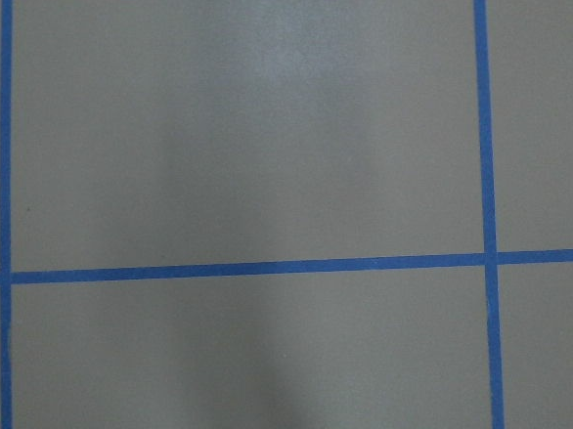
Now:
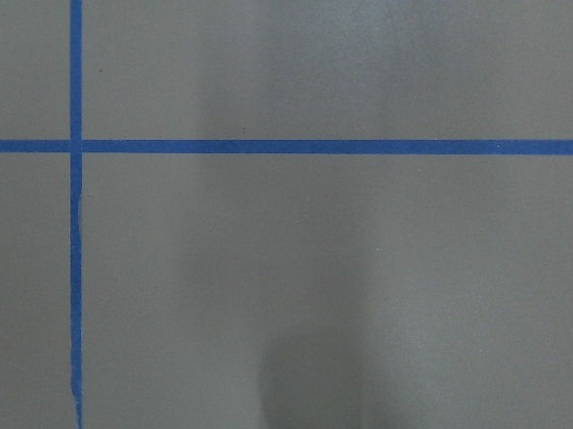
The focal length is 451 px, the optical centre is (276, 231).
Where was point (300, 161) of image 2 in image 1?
[210, 283]
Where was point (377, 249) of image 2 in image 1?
[281, 355]
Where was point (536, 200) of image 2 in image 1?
[406, 305]
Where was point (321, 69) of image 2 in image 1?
[222, 205]
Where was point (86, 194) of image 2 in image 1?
[15, 323]
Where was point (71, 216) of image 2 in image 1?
[1, 343]
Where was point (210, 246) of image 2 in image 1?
[134, 363]
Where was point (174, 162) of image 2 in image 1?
[97, 289]
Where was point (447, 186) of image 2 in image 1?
[334, 297]
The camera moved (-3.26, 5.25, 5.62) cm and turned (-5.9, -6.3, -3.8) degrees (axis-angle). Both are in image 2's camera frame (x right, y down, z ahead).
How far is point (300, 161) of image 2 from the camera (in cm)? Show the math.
In image 1: (210, 283)
Lens distortion: small
With the camera's turn undone = (210, 283) rotated by (5.9, 6.3, 3.8) degrees = (259, 233)
Parallax in y = 233 - 161 = 72 px
Pixels from centre = 233 - 231 = 2 px
Depth = (focal length * move down - pixels from centre * move ahead) / parallax = (451 * 5.25 - 2 * 5.62) / 72 = (2367.75 - 11.24) / 72 = 2356.51 / 72 = 32.7 cm
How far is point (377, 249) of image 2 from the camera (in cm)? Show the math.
In image 1: (281, 355)
Lens distortion: small
With the camera's turn undone = (281, 355) rotated by (5.9, 6.3, 3.8) degrees = (324, 309)
Parallax in y = 309 - 249 = 60 px
Pixels from centre = 309 - 231 = 78 px
Depth = (focal length * move down - pixels from centre * move ahead) / parallax = (451 * 5.25 - 78 * 5.62) / 60 = (2367.75 - 438.36) / 60 = 1929.39 / 60 = 32.2 cm
